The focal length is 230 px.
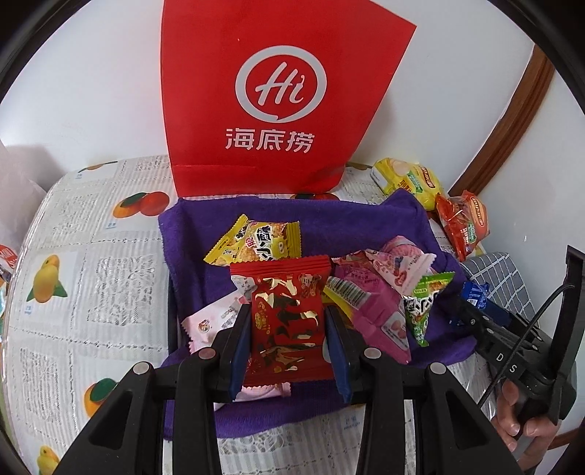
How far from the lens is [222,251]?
0.679 feet

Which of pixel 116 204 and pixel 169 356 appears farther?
pixel 116 204

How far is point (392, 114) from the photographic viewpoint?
1.043 ft

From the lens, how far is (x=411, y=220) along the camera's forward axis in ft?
0.96

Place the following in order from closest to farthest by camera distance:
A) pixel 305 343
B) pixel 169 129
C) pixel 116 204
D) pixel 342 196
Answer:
pixel 305 343 < pixel 169 129 < pixel 116 204 < pixel 342 196

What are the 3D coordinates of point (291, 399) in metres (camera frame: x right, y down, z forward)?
(0.003, 0.111, 0.146)

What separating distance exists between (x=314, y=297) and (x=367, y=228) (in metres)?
0.20

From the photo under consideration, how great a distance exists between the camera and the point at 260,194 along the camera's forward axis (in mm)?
291

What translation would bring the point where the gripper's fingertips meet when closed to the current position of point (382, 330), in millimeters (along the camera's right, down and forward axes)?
(69, 21, 17)

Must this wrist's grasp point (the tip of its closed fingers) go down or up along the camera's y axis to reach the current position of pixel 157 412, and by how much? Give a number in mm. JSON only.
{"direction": "down", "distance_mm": 20}

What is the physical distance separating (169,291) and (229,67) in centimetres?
19.6

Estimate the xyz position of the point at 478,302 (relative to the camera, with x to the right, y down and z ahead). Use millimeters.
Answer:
(203, 52, 173)

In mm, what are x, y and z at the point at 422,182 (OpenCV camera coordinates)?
(241, -129, 340)

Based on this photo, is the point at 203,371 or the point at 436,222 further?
the point at 436,222

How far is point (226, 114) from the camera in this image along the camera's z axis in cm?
18.1

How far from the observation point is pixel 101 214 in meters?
0.22

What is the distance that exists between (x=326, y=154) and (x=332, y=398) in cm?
25.2

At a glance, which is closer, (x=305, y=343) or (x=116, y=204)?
(x=305, y=343)

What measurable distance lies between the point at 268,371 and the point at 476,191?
2.292 feet

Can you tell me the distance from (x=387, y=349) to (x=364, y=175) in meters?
0.33

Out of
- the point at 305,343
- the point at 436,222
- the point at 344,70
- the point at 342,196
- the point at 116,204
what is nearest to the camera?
the point at 305,343

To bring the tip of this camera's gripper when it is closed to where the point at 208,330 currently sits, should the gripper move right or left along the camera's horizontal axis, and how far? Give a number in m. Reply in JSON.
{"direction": "left", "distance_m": 0.063}

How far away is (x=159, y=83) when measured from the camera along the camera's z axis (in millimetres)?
204

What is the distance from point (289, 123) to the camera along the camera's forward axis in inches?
7.99

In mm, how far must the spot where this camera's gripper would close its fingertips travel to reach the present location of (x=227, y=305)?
71

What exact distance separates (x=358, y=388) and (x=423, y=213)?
303 millimetres

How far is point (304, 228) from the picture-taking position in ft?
0.84
